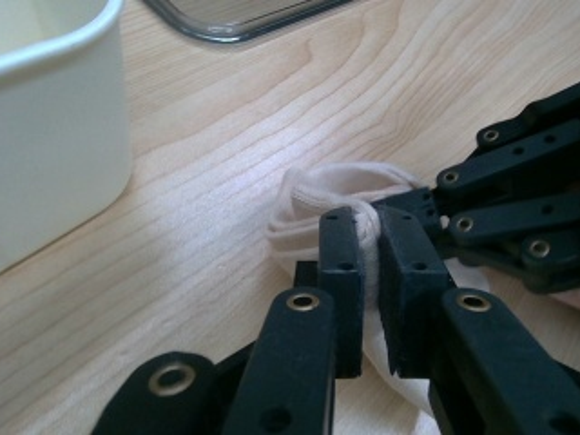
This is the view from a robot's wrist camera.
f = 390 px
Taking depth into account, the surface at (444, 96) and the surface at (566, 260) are 160 millimetres apart.
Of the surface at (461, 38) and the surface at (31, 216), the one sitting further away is the surface at (461, 38).
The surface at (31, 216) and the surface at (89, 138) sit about 30 millimetres from each other.
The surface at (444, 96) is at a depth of 233 millimetres.
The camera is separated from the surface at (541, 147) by 126 millimetres.
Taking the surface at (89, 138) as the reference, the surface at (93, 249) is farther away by 30 millimetres.
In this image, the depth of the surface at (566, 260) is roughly 100 millimetres.
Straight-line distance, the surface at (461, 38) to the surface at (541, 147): 181 millimetres.
